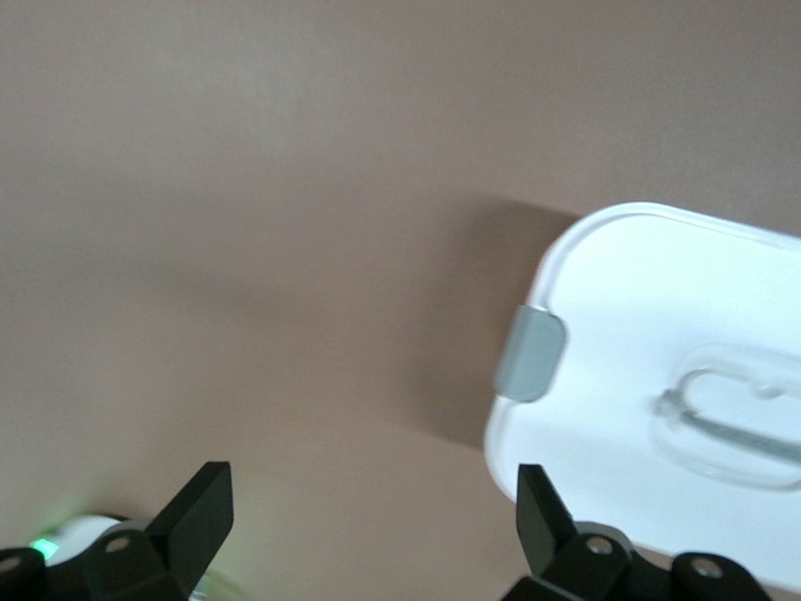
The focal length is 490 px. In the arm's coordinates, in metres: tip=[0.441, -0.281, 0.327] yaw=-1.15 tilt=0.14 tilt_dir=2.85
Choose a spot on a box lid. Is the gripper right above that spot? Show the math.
Box lid: at (651, 313)
Where the gripper would land: (424, 305)
Offset right in the picture ≈ 0.157 m
Offset up in the picture ≈ 0.024 m
Picture right, in the arm's axes = (cos(yaw), sin(yaw)) = (cos(-1.15), sin(-1.15)) = (0.408, -0.913)
Picture up, in the arm's axes = (-sin(yaw), cos(yaw)) = (0.913, 0.408)
Move = offset right * picture right + offset up * picture up = 0.157 * (0.408, -0.913) + 0.024 * (0.913, 0.408) = (0.086, -0.134) m
Target = tip + move = (0.441, -0.281) + (0.086, -0.134) = (0.527, -0.415) m
Distance to move = sqrt(0.086^2 + (-0.134)^2) = 0.159 m
Lined up (within 0.02 m)? 0.159 >= 0.02, so no
